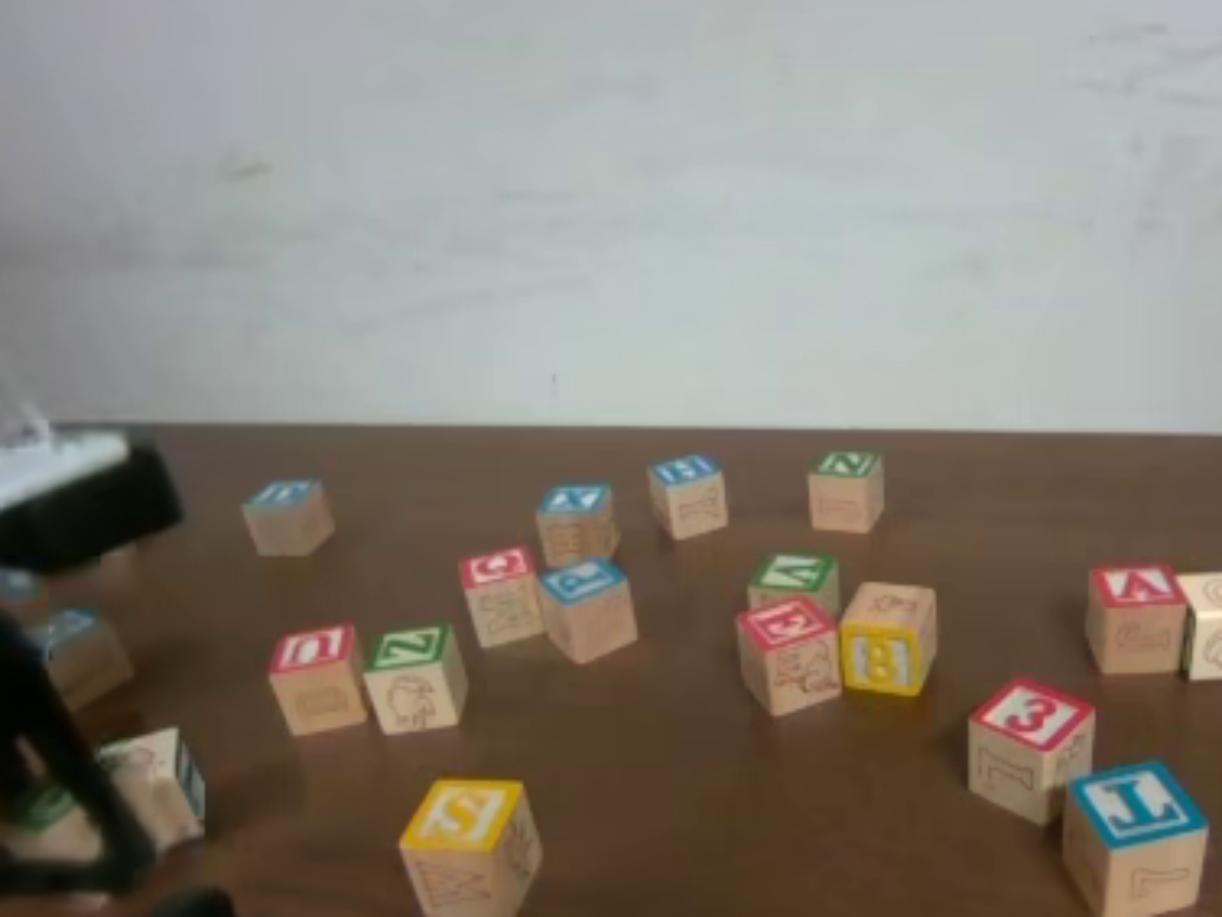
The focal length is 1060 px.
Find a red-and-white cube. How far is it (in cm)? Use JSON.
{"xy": [1031, 726], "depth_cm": 33.7}
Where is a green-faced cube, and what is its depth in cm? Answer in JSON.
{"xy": [420, 668], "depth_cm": 40.5}
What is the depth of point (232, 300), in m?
0.714
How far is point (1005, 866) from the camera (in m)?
0.327
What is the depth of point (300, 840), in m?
0.368
